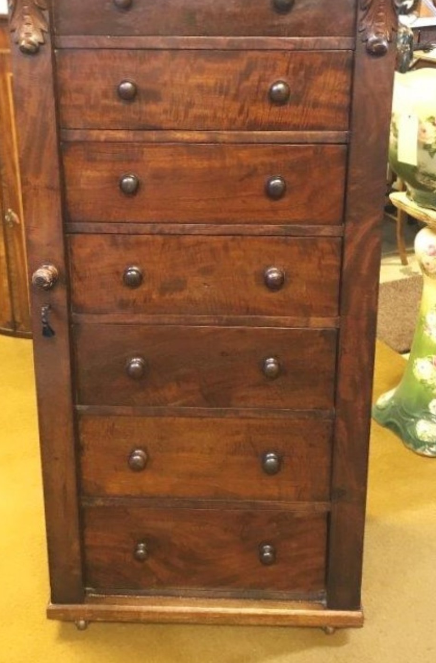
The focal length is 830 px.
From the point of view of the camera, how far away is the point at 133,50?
1362 millimetres

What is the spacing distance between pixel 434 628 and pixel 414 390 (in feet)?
2.58

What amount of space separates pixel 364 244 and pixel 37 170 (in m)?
0.59

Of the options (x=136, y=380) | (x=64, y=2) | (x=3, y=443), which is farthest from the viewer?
(x=3, y=443)

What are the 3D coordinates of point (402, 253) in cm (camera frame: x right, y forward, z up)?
(81, 367, 34)

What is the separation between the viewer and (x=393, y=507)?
2.21 meters

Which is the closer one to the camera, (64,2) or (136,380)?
(64,2)

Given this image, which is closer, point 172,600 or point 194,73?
point 194,73

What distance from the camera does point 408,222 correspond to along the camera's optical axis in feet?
14.0

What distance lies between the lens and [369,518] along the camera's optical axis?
2.18 metres

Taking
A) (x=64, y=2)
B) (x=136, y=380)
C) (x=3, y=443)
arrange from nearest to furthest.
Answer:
(x=64, y=2)
(x=136, y=380)
(x=3, y=443)

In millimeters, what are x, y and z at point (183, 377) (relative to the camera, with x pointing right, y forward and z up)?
(-67, 1612, -88)

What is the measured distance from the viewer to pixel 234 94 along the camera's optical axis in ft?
4.56

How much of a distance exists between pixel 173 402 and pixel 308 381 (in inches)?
10.5

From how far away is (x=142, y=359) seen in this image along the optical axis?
159 cm

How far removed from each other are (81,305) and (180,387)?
248 mm

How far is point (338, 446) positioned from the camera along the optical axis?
1.65 m

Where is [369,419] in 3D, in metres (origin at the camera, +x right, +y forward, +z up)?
(0.29, 1.63, -0.17)

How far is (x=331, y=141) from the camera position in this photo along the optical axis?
1.42 meters

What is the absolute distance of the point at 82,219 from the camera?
4.87 feet

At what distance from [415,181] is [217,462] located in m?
1.01

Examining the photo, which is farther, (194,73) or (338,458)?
(338,458)

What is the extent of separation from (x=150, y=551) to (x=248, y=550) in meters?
0.20
